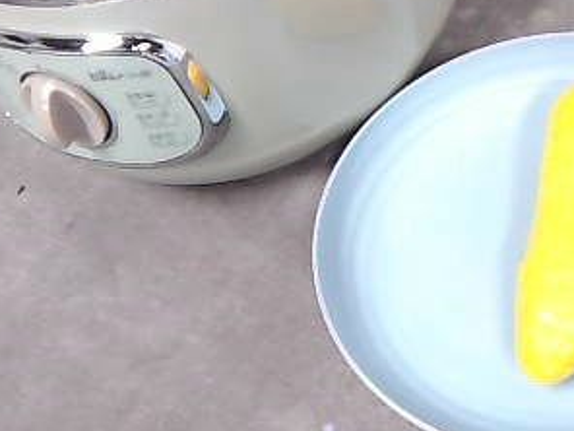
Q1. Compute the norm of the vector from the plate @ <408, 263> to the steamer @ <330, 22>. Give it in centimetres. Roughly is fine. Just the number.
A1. 11

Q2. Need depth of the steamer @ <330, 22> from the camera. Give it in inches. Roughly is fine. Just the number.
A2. 14

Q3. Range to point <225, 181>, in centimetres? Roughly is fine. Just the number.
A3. 44

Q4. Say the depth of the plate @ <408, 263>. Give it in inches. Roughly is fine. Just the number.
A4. 15

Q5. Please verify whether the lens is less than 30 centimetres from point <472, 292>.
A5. No

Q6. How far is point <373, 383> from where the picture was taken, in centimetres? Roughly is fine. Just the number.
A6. 34

